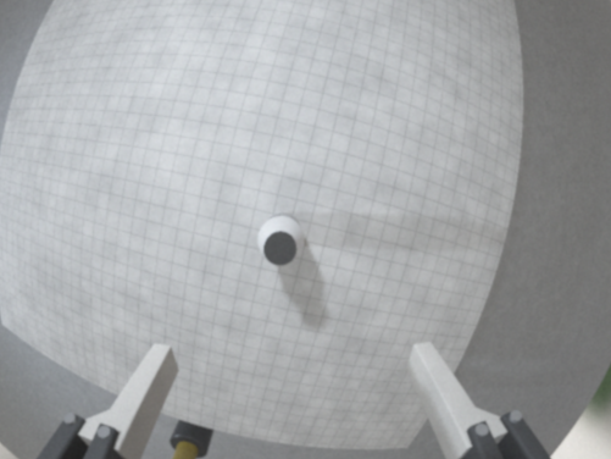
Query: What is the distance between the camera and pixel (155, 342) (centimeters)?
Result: 41.0 cm
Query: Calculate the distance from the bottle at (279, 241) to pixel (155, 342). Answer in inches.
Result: 14.0 in
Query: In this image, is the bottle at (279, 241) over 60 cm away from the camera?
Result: nope
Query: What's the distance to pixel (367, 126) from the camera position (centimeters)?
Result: 39.1 cm
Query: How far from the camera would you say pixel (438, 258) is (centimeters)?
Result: 42.5 cm
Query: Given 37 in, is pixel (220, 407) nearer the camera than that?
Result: yep
